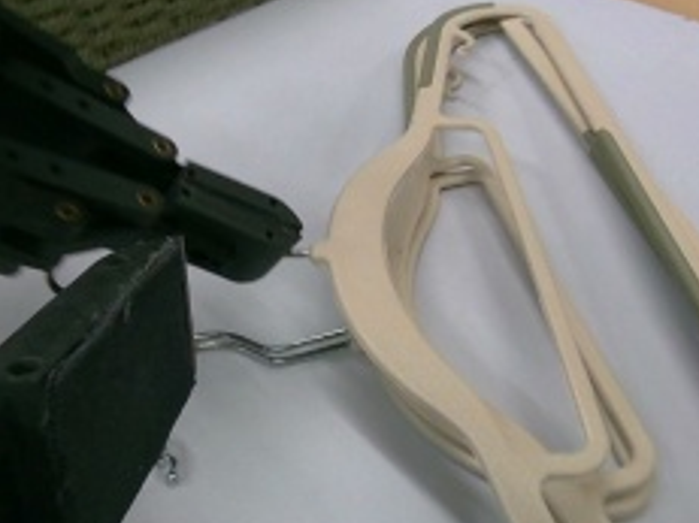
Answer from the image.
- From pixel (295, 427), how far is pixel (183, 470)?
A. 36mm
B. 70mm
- A
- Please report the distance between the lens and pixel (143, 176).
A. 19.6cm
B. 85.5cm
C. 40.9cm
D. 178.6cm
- A
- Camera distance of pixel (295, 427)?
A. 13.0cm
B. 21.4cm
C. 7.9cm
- B
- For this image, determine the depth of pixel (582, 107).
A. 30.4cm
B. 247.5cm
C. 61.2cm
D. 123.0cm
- A
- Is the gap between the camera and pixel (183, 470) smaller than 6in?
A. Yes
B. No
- B
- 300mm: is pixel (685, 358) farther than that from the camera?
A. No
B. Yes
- A
